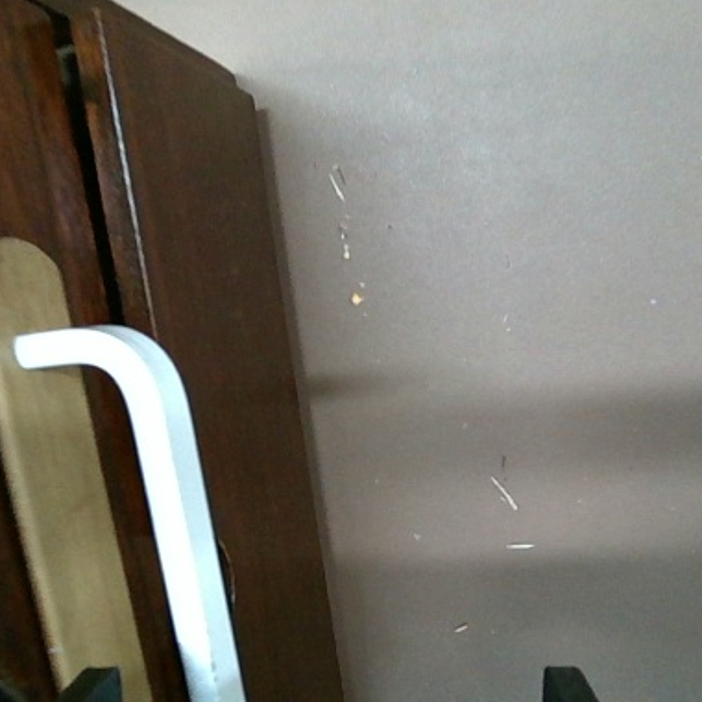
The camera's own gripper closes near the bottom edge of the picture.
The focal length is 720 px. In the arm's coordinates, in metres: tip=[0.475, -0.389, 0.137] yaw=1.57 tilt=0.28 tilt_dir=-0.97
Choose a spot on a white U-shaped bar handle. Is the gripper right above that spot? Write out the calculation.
White U-shaped bar handle: pixel (148, 383)
Spot straight below the gripper: (433, 479)
Gap right in the image ~ -0.035 m
Gap up in the image ~ 0.071 m
Image right, in the arm's axes = (cos(yaw), sin(yaw)) = (cos(1.57), sin(1.57)) = (0.001, 1.000)
Image up, in the arm's axes = (-sin(yaw), cos(yaw)) = (-1.000, 0.001)
Move = gap right * image right + gap up * image up = -0.035 * (0.001, 1.000) + 0.071 * (-1.000, 0.001) = (-0.071, -0.035) m
Goal = tip + move = (0.475, -0.389) + (-0.071, -0.035) = (0.404, -0.424) m
Distance to move = sqrt((-0.071)**2 + (-0.035)**2) = 0.079 m
Lined up (within 0.02 m)? 0.079 >= 0.02, so no
